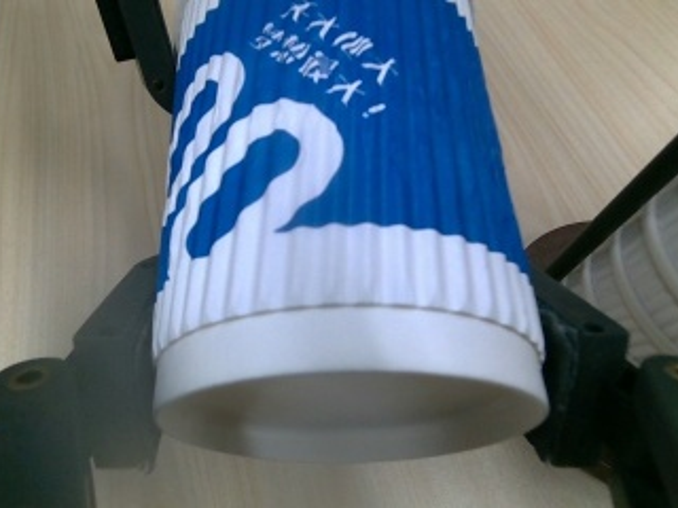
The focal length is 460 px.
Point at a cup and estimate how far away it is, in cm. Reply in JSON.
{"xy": [348, 341], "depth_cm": 5.2}
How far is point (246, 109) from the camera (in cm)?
6.6
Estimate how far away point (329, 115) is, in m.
0.062
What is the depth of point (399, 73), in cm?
6.6
